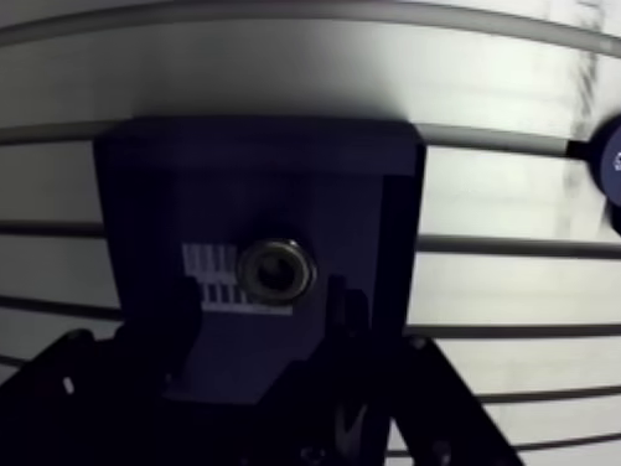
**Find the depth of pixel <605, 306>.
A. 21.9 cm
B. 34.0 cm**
A

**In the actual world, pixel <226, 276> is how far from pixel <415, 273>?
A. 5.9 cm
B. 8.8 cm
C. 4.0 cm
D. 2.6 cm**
B

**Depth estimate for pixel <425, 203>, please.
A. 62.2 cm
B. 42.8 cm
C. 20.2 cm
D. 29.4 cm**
C

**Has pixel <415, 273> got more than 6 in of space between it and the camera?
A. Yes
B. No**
A

